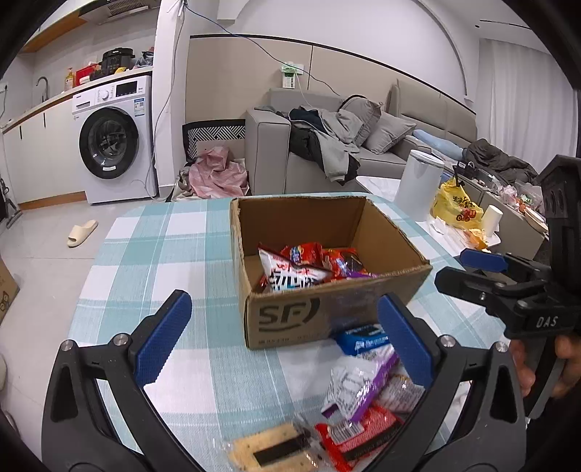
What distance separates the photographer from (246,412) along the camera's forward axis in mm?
183

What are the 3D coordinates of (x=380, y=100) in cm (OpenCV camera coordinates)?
(122.2, -162.9, 235.0)

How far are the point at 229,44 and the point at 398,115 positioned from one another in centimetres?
215.3

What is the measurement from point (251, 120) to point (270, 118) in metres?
0.186

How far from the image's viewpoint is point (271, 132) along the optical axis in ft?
4.278

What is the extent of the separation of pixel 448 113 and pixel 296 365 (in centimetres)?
385.9

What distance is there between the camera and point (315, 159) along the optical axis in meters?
1.489

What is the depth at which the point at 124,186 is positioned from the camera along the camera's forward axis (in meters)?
1.412

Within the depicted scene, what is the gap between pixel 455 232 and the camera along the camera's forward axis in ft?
2.560

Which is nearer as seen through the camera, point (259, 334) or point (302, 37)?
point (259, 334)

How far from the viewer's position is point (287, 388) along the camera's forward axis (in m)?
0.215

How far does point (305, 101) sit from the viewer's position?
203.7cm

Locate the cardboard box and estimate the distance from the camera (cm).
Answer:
[327, 312], 22.8 cm

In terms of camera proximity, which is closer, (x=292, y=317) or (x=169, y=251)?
(x=292, y=317)

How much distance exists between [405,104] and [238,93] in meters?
2.066

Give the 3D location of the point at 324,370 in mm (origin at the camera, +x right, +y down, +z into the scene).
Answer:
(50, 180, 238)

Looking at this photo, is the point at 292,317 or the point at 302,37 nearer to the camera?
the point at 292,317

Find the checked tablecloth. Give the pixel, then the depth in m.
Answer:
[153,254], 0.374 m

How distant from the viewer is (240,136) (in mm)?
2145
